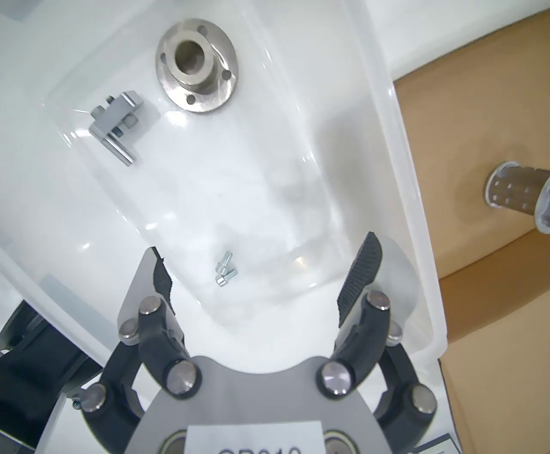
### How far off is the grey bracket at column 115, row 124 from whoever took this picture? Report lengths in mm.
145 millimeters

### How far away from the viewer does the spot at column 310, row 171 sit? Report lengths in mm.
180 millimeters

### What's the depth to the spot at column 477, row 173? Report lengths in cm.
18.5 centimeters

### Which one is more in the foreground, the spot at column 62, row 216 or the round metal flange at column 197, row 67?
The round metal flange at column 197, row 67

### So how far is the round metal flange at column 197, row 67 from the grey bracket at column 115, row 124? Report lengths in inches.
2.9 inches

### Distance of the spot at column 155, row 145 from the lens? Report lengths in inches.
6.6 inches

